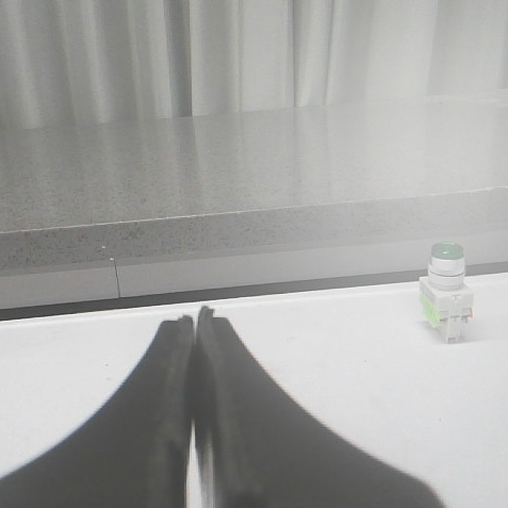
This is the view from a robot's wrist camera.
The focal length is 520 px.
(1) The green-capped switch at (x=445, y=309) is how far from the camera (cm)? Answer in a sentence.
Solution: The z-distance from the camera to the green-capped switch at (x=445, y=309) is 43.2 cm.
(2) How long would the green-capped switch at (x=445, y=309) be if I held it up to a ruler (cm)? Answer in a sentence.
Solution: Measured end to end, the green-capped switch at (x=445, y=309) is approximately 8.3 cm.
